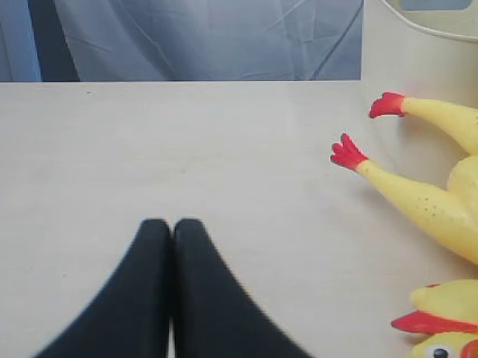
Is it left or right that the red feet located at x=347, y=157 needs to move in order to be horizontally centred in the image?
left
So if the arm pushes the gripper 22 cm forward, do the fingertips end up past the red feet or not? Answer yes or no.
no
